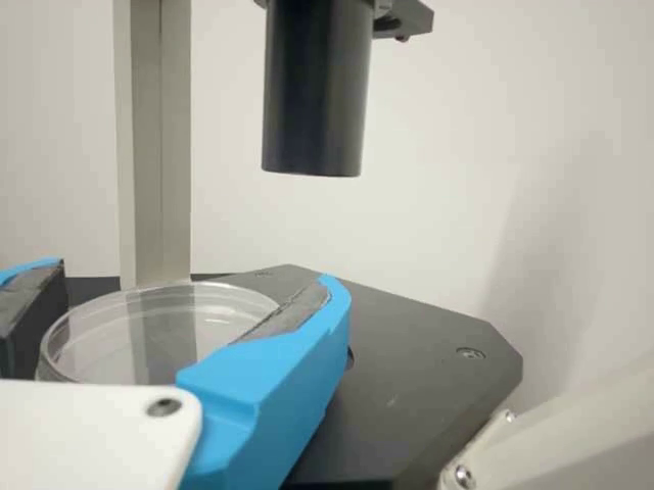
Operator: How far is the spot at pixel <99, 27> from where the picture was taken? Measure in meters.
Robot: Roughly 0.544 m.
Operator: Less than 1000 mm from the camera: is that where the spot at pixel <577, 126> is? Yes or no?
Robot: Yes.
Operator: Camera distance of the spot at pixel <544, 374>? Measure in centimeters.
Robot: Roughly 54.9 cm.
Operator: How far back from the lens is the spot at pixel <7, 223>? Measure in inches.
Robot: Roughly 24.1 in.
